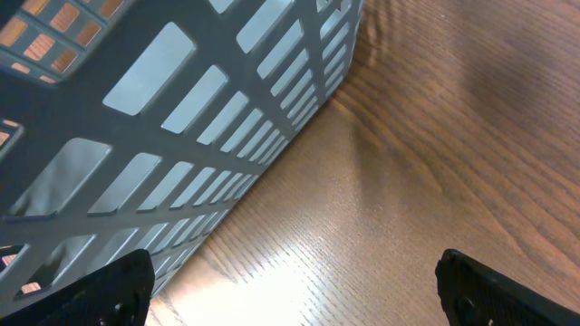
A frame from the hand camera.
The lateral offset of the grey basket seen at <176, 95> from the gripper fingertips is 0.03 m left.
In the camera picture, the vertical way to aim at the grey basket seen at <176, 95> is up.
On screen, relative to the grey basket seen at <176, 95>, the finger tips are lower.
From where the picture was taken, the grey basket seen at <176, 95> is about 0.08 m away.
